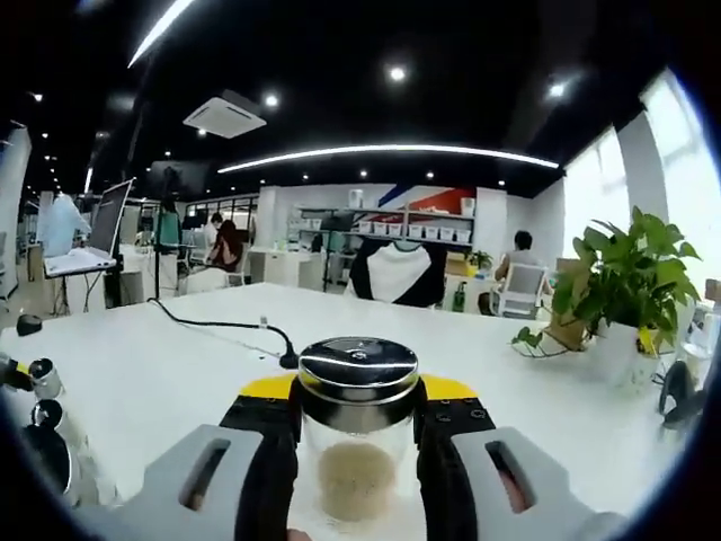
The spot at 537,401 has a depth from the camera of 25.2 centimetres.
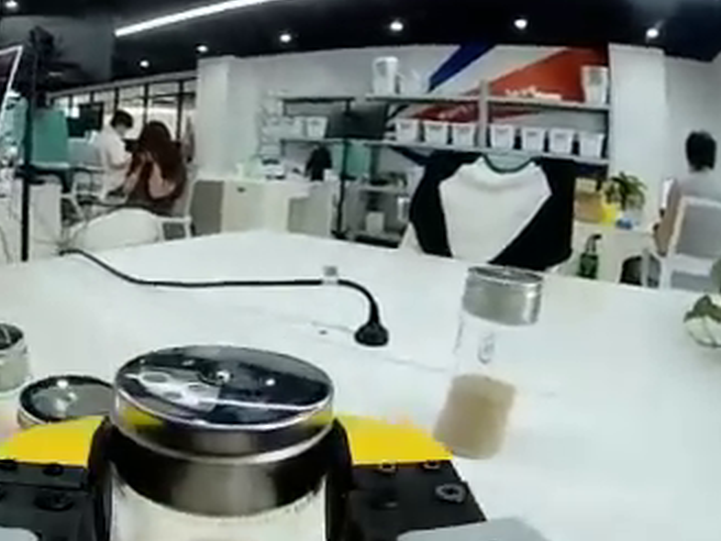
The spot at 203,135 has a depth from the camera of 520.5 centimetres.
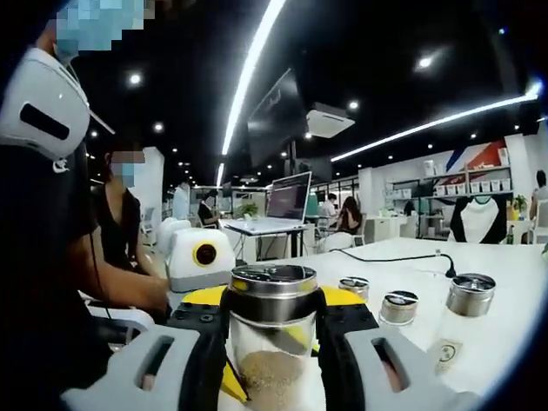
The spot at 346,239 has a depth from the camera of 221.7 centimetres.
